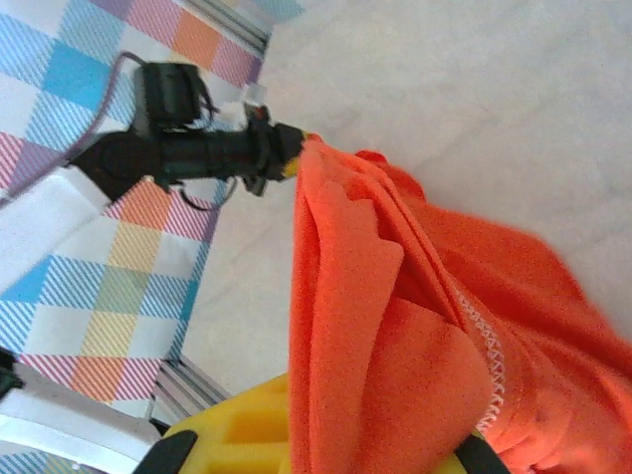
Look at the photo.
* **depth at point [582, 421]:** 249 millimetres
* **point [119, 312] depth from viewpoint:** 755 millimetres
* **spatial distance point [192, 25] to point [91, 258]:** 499 millimetres
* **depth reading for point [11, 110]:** 611 millimetres
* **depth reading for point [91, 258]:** 711 millimetres
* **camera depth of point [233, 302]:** 684 millimetres
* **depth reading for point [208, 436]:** 62 millimetres
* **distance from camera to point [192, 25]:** 790 millimetres
